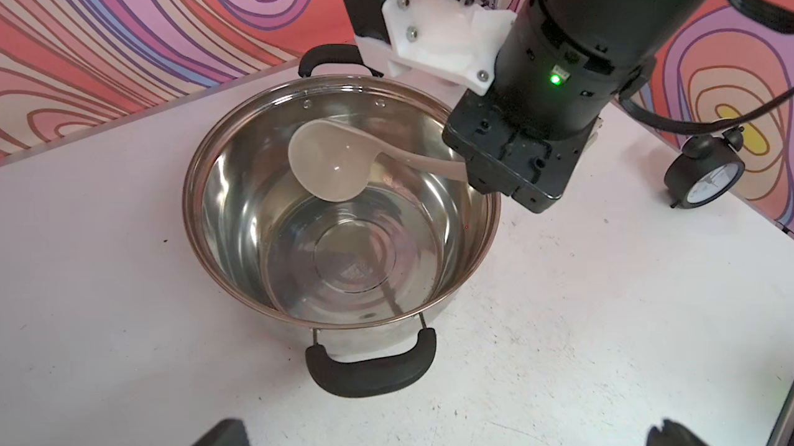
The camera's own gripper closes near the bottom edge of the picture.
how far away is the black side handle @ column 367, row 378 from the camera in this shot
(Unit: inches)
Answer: I'd estimate 10.2 in.
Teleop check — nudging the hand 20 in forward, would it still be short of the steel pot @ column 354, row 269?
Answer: nope
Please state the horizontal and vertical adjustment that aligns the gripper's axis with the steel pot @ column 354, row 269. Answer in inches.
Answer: It's 3.9 in left and 6.4 in down.
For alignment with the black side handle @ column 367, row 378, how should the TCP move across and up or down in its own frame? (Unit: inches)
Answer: Go 2.0 in left and 4.6 in down.
